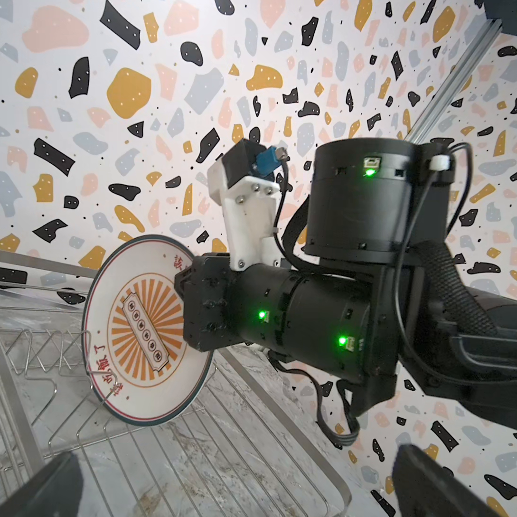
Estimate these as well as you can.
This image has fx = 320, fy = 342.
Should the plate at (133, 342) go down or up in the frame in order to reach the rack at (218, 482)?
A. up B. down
B. down
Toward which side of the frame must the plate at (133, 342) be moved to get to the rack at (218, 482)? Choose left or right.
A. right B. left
A. right
